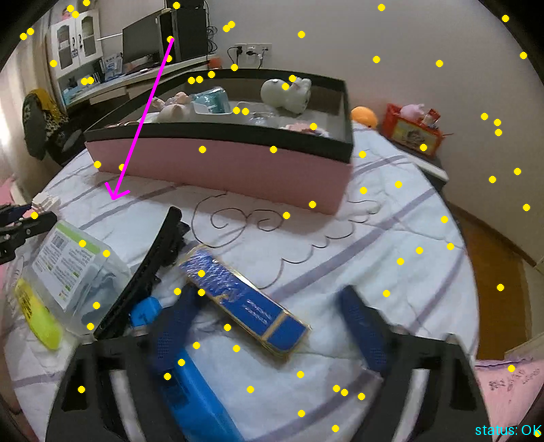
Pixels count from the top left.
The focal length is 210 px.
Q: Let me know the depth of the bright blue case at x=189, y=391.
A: 69 mm.
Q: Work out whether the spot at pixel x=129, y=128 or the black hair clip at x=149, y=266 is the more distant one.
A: The spot at pixel x=129, y=128.
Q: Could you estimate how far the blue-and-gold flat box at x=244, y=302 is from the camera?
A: 97 mm.
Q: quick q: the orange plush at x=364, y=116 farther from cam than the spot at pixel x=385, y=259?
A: Yes.
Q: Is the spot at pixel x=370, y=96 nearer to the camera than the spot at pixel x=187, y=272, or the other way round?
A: The spot at pixel x=187, y=272.
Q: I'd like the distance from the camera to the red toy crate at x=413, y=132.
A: 788 mm.
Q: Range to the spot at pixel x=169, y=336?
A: 74 mm.
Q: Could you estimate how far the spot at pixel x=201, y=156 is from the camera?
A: 140 mm.
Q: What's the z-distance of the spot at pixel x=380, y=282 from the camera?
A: 114 mm.
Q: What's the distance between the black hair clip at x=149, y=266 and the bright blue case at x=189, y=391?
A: 71 mm.
